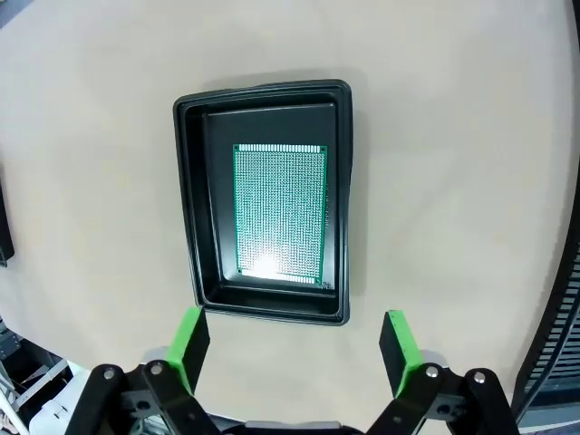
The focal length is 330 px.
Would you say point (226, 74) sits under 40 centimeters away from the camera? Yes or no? Yes
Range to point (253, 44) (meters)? The distance between the lens and point (253, 44) is 0.240 meters.
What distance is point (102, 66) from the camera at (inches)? The z-distance from the camera to point (102, 66) is 10.9 inches.
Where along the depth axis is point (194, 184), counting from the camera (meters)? From the viewpoint of this photo, point (194, 184) is 0.262 meters away.
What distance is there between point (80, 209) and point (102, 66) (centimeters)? Point (102, 66) lies at a distance from point (80, 209) of about 17.1 centimeters.
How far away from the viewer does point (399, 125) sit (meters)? Point (399, 125) lies at roughly 0.232 meters from the camera.
